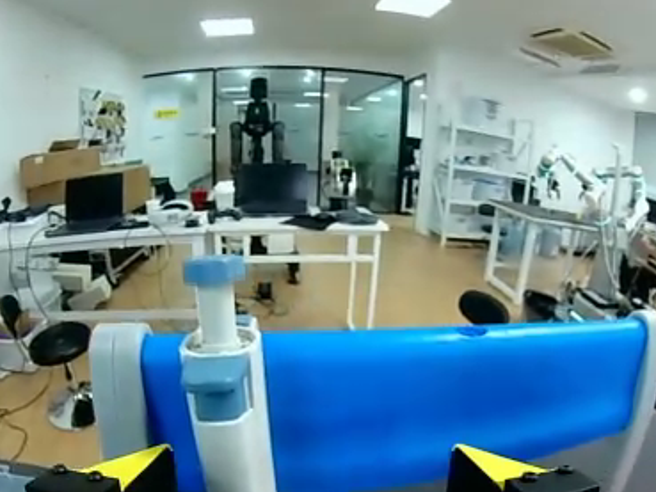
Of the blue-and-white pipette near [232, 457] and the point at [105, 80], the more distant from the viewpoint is the point at [105, 80].
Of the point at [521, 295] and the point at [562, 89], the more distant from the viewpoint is the point at [562, 89].
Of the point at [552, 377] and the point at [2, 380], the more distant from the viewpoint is the point at [2, 380].
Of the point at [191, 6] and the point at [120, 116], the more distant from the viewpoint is the point at [120, 116].
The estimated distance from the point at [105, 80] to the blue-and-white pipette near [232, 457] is 4.87 m.
